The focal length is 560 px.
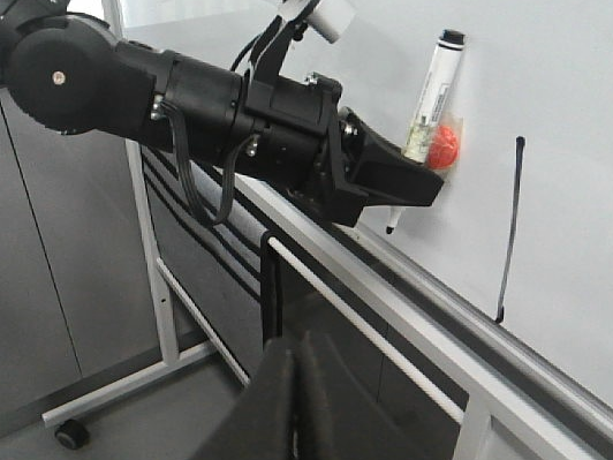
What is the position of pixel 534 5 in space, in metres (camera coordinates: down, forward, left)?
(-0.111, 0.283, -0.113)

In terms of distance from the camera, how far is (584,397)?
33.6 cm

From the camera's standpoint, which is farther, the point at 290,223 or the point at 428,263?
the point at 290,223

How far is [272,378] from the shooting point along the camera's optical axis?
92mm

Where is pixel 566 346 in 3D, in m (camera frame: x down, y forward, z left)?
(0.068, 0.336, -0.152)

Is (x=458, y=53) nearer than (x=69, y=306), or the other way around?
(x=458, y=53)

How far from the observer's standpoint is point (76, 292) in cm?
110.6

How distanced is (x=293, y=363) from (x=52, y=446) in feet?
4.369

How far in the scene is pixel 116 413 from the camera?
129.8 cm

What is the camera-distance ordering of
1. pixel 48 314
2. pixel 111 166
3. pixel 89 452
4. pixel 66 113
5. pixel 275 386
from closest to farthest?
pixel 275 386 → pixel 66 113 → pixel 111 166 → pixel 48 314 → pixel 89 452

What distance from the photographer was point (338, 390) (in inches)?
3.46

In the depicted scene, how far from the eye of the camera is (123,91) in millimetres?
289

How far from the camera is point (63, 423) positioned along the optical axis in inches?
48.36

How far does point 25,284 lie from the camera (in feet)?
3.400

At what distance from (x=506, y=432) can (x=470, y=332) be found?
0.258 ft

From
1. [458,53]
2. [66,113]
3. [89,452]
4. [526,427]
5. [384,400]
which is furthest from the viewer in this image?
[89,452]

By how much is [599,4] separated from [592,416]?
22.4 centimetres

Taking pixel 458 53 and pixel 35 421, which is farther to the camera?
pixel 35 421

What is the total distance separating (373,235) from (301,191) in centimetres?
14.3

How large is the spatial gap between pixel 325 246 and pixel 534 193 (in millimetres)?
240

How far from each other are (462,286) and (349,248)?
0.129m

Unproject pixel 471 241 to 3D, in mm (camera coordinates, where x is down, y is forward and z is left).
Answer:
(7, 371, -108)

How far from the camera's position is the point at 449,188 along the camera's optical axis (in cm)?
37.2
